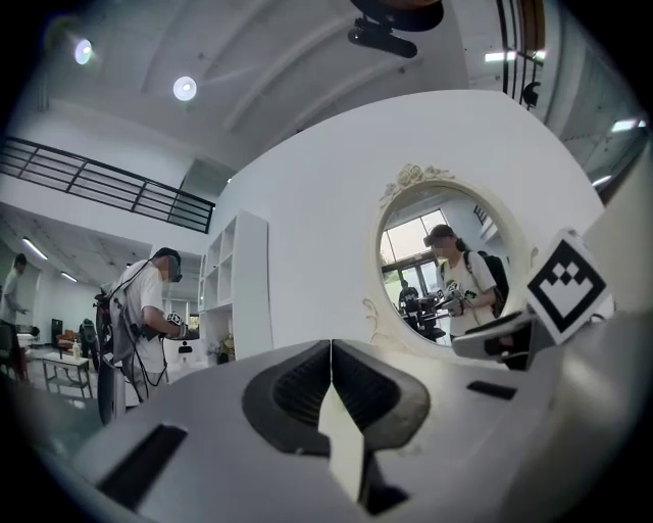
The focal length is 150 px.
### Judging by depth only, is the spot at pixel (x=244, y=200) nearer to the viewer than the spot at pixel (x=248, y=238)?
No.

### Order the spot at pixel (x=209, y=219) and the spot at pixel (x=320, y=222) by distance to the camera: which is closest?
That's the spot at pixel (x=320, y=222).

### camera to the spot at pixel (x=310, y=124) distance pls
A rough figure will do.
3.3m, roughly.

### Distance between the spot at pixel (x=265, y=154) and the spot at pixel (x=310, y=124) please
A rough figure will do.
I'd say 2.9m.

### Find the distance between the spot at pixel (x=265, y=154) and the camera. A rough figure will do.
It's 1.7m away.

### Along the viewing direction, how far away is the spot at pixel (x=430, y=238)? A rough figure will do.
The camera is 0.5m from the spot at pixel (x=430, y=238).

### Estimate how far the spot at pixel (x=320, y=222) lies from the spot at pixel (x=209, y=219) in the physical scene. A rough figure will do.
Somewhere around 3.3m.

